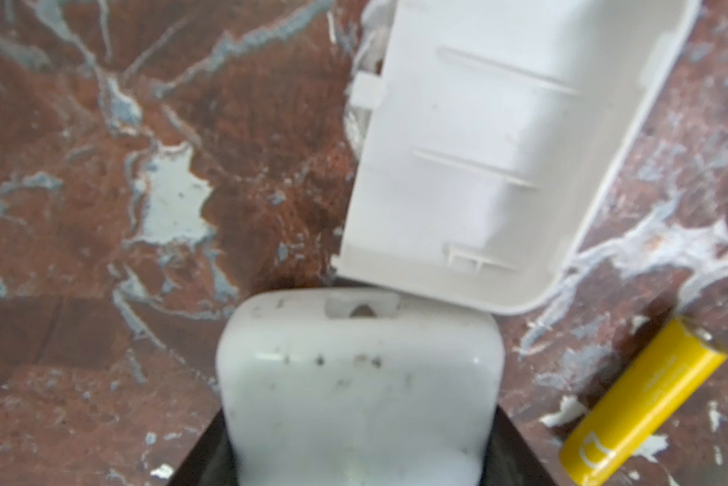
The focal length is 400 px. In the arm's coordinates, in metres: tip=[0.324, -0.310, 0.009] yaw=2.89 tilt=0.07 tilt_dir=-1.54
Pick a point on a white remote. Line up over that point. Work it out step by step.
White remote: pixel (355, 433)
Going straight down, the gripper lands at: (365, 433)
Error right in the image ≈ -0.001 m
Error up in the image ≈ 0.016 m
Image right, in the arm's axes = (cos(yaw), sin(yaw)) = (cos(2.89), sin(2.89)) = (-0.969, 0.249)
Image up, in the arm's axes = (-sin(yaw), cos(yaw)) = (-0.249, -0.969)
Move = error right × image right + error up × image up = -0.001 × (-0.969, 0.249) + 0.016 × (-0.249, -0.969) = (-0.003, -0.016) m
Target = tip + move = (0.324, -0.310) + (-0.003, -0.016) = (0.321, -0.326) m
Length of the move = √((-0.003)² + (-0.016)²) = 0.016 m
Lined up already (within 0.02 m)? 0.016 < 0.02, so yes
